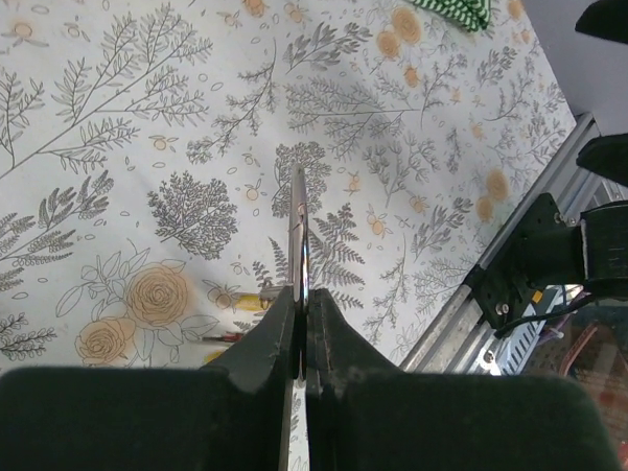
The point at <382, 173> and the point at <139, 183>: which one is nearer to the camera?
point at <139, 183>
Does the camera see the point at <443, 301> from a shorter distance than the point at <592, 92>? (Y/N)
Y
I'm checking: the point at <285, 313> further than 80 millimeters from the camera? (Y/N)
Y
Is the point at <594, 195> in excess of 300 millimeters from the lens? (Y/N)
Y
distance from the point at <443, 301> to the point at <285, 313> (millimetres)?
320
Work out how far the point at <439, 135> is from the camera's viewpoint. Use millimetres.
428
